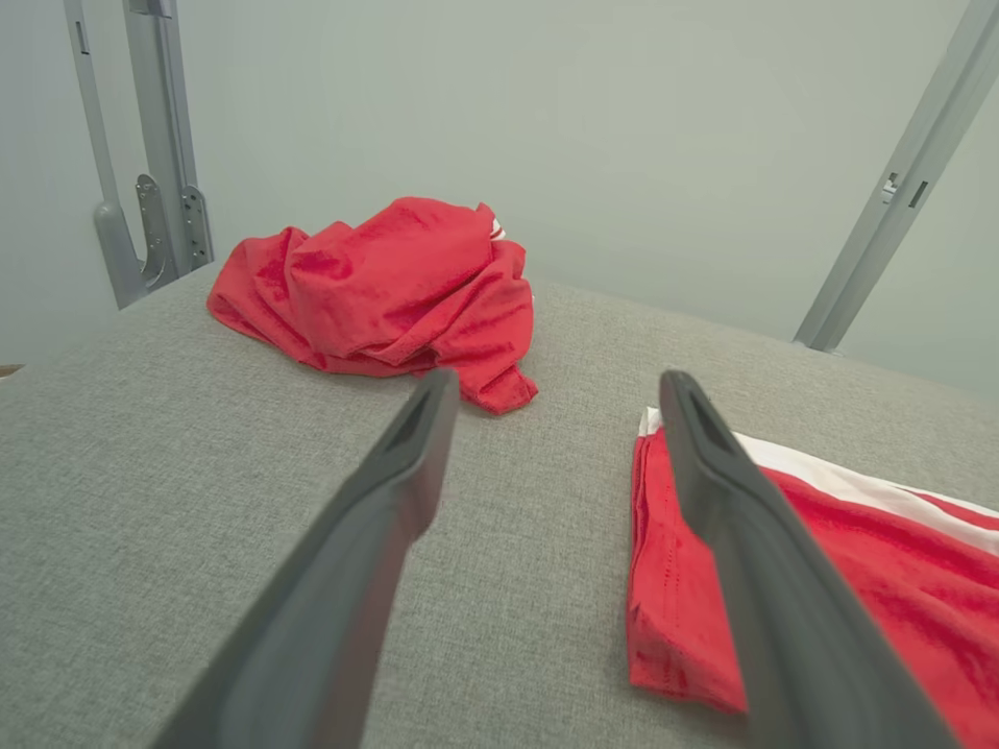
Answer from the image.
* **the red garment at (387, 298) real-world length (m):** 0.20
